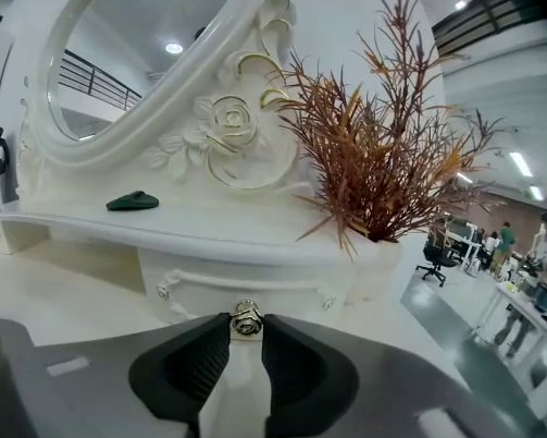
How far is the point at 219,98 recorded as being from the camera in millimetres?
172

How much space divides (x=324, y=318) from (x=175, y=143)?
0.257 metres

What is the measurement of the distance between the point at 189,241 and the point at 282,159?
15.7 cm

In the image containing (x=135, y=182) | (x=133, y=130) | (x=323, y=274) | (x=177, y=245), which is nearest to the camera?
(x=177, y=245)

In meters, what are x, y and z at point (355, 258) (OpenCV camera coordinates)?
(0.054, 0.025, 0.101)

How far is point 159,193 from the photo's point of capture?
19.3 cm

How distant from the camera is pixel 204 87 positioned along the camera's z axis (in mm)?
167

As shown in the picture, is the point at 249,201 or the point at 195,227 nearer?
the point at 195,227

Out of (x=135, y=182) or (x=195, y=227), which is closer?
(x=195, y=227)

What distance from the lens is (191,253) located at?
0.088 m

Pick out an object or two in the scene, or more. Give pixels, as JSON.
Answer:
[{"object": "drawer knob", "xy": [246, 317]}]

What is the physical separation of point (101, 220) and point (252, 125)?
0.178 metres

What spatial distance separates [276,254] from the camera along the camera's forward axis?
0.287 ft

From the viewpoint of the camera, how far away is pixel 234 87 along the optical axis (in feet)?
0.572

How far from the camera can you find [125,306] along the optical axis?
0.345 feet

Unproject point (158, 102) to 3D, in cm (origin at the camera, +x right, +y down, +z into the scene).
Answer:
(-13.8, -15.0, 15.4)

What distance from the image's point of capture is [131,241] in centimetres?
8.4

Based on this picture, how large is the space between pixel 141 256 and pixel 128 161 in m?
0.169
